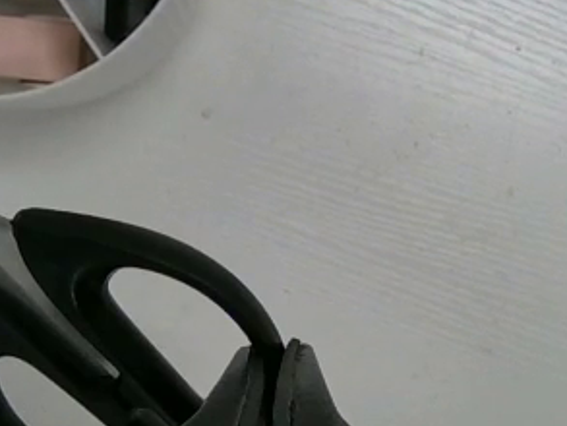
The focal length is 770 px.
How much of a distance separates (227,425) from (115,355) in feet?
0.163

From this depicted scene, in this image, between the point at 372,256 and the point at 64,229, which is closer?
the point at 64,229

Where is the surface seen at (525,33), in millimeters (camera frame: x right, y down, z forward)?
(110, -81, 351)

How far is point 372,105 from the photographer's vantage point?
0.351 metres

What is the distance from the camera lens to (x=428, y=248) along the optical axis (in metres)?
0.356

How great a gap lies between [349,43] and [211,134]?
0.243ft

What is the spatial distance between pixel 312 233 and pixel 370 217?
1.09 inches

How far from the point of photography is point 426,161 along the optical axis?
0.353 meters

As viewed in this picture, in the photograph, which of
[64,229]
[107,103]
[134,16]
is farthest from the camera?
[107,103]

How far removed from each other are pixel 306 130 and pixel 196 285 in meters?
0.223

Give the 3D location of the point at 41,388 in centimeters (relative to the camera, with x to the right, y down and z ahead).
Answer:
(-11.3, 8.2, 35.4)

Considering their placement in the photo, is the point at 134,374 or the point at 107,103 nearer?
the point at 134,374

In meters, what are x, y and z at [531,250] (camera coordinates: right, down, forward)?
(0.117, 0.018, 0.358)

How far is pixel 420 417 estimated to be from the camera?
362mm

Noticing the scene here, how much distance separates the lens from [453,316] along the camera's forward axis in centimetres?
35.9

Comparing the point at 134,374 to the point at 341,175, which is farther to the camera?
the point at 341,175

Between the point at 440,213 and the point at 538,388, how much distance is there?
0.099 meters

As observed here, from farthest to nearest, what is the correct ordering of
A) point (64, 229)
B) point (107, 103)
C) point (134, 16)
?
point (107, 103)
point (134, 16)
point (64, 229)

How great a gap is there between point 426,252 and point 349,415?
0.086m

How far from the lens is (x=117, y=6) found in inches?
11.42

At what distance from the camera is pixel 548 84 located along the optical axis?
353mm

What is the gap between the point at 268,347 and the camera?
0.135 meters

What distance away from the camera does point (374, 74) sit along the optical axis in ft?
1.147
